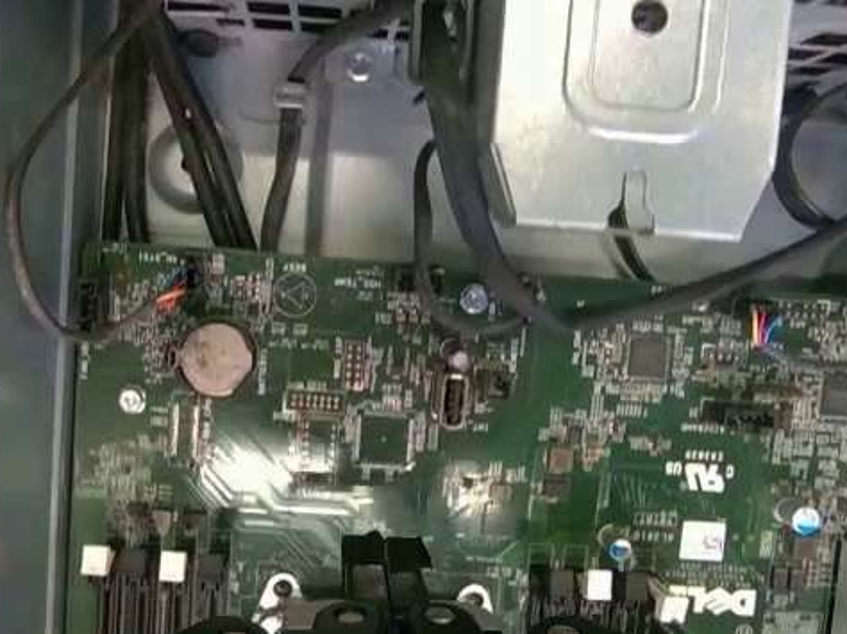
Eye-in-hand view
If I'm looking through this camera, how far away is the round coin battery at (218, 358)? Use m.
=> Somewhere near 0.197 meters.
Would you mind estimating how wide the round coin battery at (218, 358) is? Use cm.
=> roughly 2.2 centimeters
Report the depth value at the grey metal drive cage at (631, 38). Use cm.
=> Close to 11.7 centimeters.
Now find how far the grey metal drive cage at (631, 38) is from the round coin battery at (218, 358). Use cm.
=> Around 13.0 centimeters, point to point.
